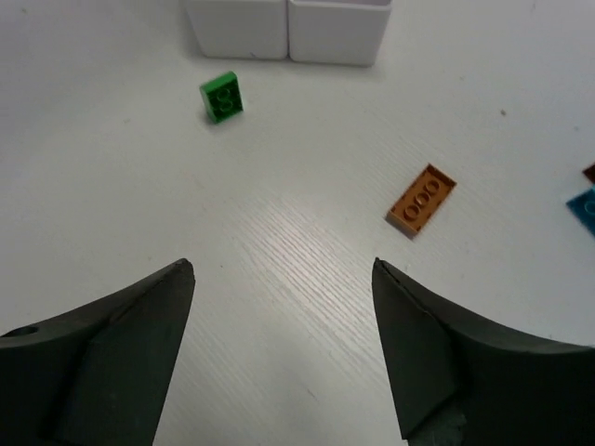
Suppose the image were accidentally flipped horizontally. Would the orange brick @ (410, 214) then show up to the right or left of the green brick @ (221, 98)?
left

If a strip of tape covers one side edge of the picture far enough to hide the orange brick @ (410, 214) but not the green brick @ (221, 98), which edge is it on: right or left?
right

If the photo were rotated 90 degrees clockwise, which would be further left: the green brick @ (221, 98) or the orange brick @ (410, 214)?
the orange brick

